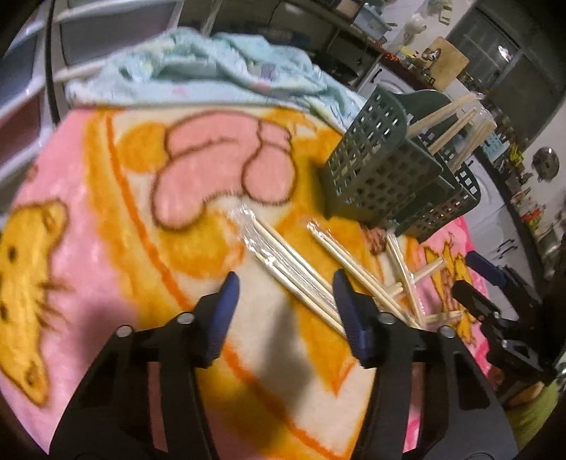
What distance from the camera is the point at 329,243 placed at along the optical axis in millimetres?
186

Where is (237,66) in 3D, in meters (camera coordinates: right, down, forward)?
(-0.068, -0.242, 0.263)

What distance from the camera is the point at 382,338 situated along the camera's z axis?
65 millimetres

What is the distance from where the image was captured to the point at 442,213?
0.694ft

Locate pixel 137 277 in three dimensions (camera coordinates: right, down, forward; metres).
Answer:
(-0.091, 0.033, 0.113)

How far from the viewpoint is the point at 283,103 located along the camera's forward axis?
282mm

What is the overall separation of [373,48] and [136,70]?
4.627 ft

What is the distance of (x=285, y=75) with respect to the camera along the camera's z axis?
0.276m

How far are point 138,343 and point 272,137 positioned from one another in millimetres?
233

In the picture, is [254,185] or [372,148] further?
[254,185]

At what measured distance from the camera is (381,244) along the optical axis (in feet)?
0.730

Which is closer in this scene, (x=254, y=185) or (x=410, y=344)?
(x=410, y=344)

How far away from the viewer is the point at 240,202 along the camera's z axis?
0.175 m

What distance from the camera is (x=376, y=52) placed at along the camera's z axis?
951mm

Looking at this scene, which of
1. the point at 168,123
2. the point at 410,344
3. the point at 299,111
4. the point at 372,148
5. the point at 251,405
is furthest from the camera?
the point at 299,111

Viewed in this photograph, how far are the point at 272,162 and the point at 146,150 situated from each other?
125mm

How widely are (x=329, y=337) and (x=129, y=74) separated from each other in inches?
14.60
